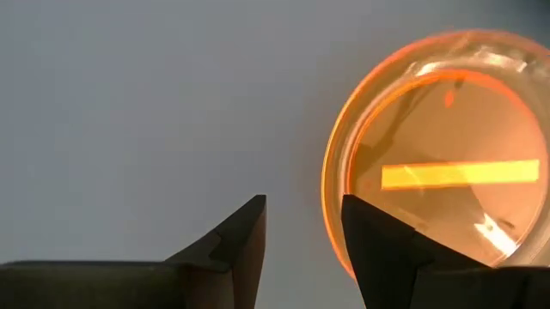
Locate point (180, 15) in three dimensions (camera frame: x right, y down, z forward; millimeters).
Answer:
(-52, -75, 146)

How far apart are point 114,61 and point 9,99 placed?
5.7 centimetres

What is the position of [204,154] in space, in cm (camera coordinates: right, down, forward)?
(-4.0, -0.1, 15.3)

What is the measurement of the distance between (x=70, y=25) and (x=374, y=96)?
163 millimetres

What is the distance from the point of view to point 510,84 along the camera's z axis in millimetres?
152

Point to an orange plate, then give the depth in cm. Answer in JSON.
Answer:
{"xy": [443, 176], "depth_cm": 16.2}

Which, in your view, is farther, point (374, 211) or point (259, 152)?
point (259, 152)

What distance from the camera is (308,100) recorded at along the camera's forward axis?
155mm

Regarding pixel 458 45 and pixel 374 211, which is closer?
pixel 374 211

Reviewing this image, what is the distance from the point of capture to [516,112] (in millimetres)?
156

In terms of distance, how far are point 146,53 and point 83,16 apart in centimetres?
3.6

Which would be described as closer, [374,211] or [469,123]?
[374,211]

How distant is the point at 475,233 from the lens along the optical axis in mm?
163

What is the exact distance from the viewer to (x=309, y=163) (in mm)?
158

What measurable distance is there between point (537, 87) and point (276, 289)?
0.185 meters

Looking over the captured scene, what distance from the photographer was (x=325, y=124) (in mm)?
157

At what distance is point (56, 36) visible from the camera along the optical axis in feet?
0.466

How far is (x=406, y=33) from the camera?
0.511 feet
